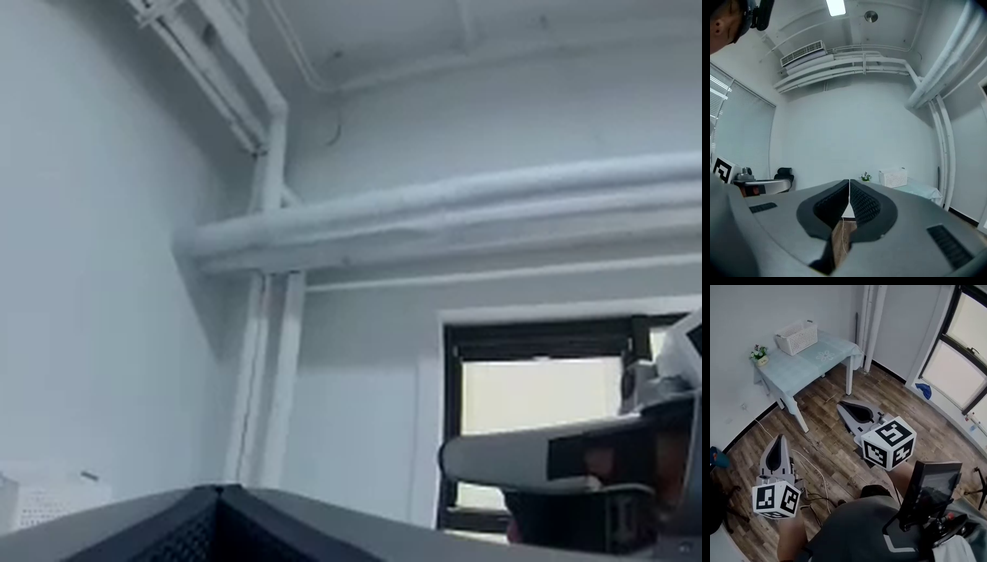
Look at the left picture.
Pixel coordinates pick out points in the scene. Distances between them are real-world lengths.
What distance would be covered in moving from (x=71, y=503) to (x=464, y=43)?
9.573 feet

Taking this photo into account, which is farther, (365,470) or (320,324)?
(320,324)

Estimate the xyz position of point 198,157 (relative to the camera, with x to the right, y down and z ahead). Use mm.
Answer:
(-838, -728, 2077)

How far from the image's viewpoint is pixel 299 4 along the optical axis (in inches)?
80.34

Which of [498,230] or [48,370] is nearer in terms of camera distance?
[48,370]

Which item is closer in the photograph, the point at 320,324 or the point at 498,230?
the point at 498,230

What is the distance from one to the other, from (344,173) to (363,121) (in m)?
0.390

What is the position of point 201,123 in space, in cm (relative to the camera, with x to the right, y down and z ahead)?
(-84.1, -95.9, 212.7)

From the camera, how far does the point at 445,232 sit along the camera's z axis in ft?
5.426

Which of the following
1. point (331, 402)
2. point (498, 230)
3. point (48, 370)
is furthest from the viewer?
point (331, 402)

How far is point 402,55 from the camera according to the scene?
2405 millimetres

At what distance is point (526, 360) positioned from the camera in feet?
6.583

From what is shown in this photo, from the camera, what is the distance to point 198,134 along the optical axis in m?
2.099

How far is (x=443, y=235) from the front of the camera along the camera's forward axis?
65.50 inches

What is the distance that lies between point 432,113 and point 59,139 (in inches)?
74.65

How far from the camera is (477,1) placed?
2.067 m

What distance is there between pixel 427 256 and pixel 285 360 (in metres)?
0.875

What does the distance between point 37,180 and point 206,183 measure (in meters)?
1.118

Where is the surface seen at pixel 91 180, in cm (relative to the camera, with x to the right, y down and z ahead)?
(-101.6, -42.9, 132.0)

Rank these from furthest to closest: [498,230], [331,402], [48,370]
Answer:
[331,402] → [498,230] → [48,370]

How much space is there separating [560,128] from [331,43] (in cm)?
139.4

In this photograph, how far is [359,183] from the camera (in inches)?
82.42

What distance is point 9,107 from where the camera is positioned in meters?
0.952
